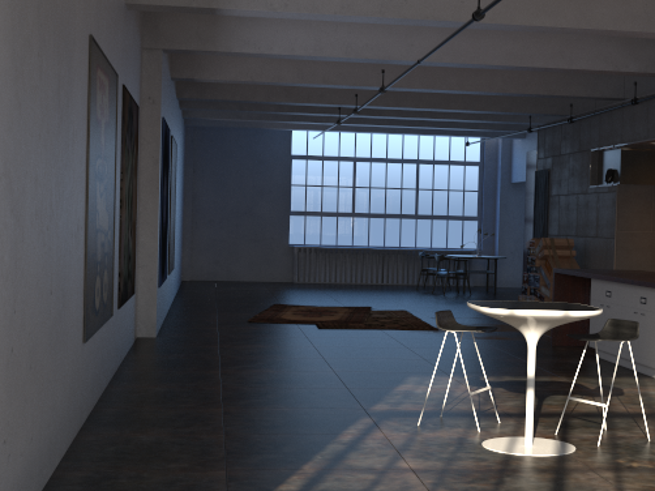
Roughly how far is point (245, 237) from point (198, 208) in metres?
1.27

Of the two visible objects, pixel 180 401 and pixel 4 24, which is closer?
pixel 4 24

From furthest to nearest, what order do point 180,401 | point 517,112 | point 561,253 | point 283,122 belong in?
point 283,122 → point 517,112 → point 561,253 → point 180,401

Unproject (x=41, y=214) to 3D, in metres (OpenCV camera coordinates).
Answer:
(-1.45, -0.15, 5.94)

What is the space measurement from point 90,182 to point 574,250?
40.1 ft

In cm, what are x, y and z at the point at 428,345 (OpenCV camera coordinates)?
(123, 121, 1392)

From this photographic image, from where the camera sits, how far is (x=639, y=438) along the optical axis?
805 cm

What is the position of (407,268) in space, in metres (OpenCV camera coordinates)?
(1.91, 0.55, 27.37)

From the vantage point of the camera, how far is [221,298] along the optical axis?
21.2 meters

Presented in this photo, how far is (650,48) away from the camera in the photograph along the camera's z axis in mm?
14539

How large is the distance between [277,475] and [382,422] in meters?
1.97

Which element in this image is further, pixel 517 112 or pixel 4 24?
pixel 517 112

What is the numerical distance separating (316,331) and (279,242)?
1193cm

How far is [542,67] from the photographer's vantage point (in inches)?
567

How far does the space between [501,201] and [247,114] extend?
23.3ft

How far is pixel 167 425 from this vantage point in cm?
820

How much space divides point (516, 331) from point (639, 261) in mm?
2461

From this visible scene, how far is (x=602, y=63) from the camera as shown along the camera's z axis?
47.5ft

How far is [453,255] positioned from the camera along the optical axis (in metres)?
25.5

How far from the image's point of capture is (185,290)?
915 inches

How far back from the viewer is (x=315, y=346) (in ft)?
44.2

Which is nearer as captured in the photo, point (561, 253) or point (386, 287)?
point (561, 253)

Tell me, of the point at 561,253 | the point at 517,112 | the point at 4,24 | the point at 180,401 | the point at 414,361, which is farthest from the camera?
the point at 517,112
